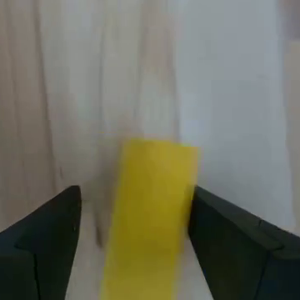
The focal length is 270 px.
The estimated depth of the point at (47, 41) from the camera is 0.104 m.
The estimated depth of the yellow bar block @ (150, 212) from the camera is 0.098 m.
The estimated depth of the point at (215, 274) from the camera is 0.085 m.
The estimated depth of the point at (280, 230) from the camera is 0.074 m.
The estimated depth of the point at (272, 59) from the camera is 0.116 m.
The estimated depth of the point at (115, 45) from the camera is 0.107 m.
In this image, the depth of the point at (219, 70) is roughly 0.113 m.
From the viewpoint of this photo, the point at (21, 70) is 0.102 m away.
